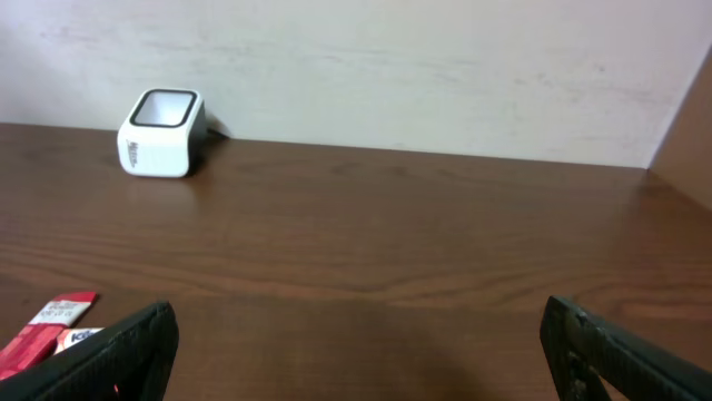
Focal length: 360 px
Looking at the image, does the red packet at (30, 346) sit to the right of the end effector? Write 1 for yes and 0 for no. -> 0
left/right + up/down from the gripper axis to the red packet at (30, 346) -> left: 0.224 m, then down: 0.125 m
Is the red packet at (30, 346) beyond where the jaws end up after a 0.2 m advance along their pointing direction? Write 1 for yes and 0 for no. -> 0
